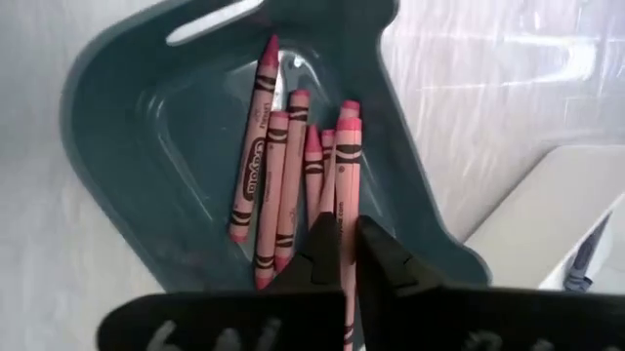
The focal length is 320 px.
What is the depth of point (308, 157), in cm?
15.5
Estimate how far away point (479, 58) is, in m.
0.22
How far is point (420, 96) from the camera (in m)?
0.21
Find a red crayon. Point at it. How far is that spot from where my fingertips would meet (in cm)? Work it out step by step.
Where the fingertips would meet: pixel (344, 230), depth ≈ 10.9 cm
Red crayon: pixel (268, 64), depth ≈ 13.6 cm
Forward = object depth - fingertip depth = 13.6 - 10.9 = 2.7 cm
Right of the fingertips ≈ -3.0 cm
Down from the fingertips ≈ -6.7 cm
Total distance = √(forward² + right² + down²) = √(2.7² + (-3.0)² + (-6.7)²) = 7.8 cm
